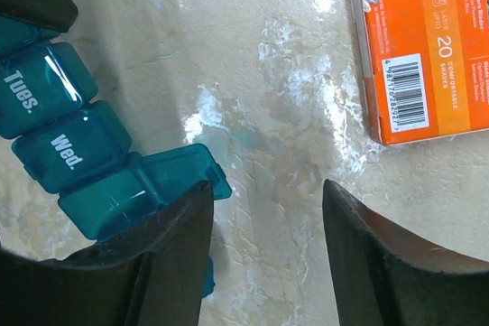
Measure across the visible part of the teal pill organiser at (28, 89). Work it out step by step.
Actual size ≈ 2.8 cm
Edge pixels: (16, 54), (48, 122)
Size in the image = √((48 - 16)² + (122 - 54)²) = 75 px
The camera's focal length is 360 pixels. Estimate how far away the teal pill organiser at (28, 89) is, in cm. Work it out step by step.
Depth = focal length · actual size / size in the image = 360 · 2.8 / 75 = 13.4 cm
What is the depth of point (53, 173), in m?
0.150
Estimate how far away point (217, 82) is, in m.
0.196
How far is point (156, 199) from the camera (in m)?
0.154
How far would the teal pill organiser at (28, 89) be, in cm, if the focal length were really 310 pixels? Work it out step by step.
Depth = focal length · actual size / size in the image = 310 · 2.8 / 75 = 11.6 cm
